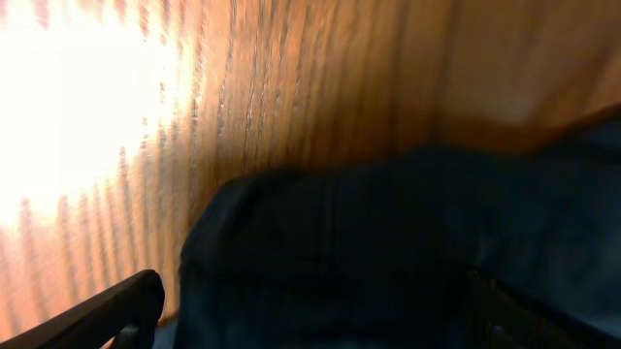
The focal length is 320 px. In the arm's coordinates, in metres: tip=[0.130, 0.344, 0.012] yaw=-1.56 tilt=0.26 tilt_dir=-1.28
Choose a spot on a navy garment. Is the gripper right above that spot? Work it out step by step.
Navy garment: pixel (326, 256)
Spot straight below the gripper: (309, 286)
Offset right in the picture ≈ 0.005 m
Offset up in the picture ≈ 0.010 m
Picture right, in the arm's axes = (cos(yaw), sin(yaw)) = (cos(-1.56), sin(-1.56)) = (0.011, -1.000)
Picture up, in the arm's axes = (-sin(yaw), cos(yaw)) = (1.000, 0.011)
Move = offset right × picture right + offset up × picture up = 0.005 × (0.011, -1.000) + 0.010 × (1.000, 0.011) = (0.010, -0.005) m
Goal = tip + move = (0.130, 0.344) + (0.010, -0.005) = (0.140, 0.339) m
Length of the move = √(0.010² + (-0.005)²) = 0.011 m
Lined up (within 0.02 m)? 0.011 < 0.02, so yes
